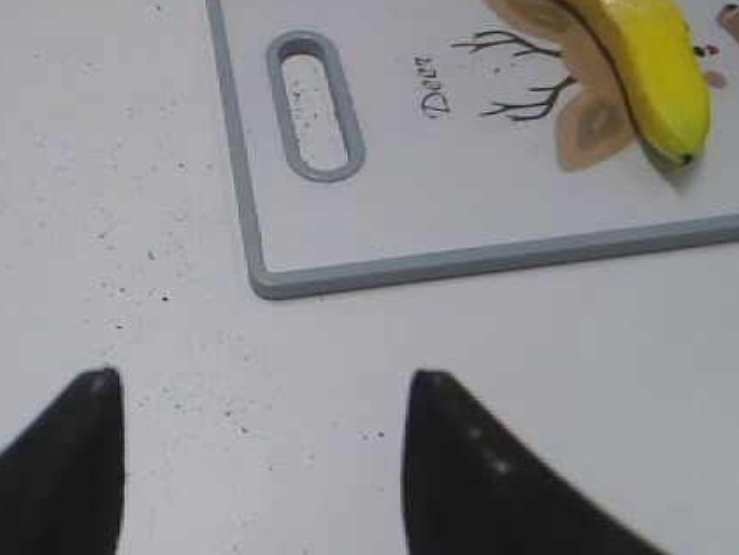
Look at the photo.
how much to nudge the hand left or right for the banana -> 7.5 in to the right
